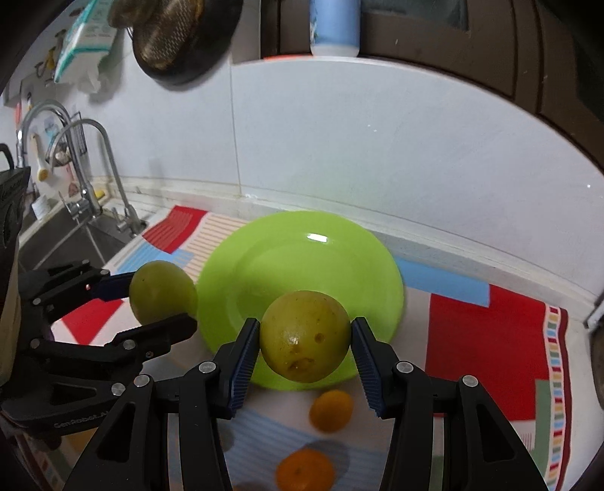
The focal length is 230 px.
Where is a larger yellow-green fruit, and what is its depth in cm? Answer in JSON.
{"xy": [305, 328], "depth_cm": 10.0}
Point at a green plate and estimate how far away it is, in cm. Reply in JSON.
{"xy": [282, 253], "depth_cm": 29.1}
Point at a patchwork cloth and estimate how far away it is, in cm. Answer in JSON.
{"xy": [460, 326], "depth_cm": 22.2}
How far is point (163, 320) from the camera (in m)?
0.113
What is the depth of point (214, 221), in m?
0.354
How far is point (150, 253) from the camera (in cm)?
30.7
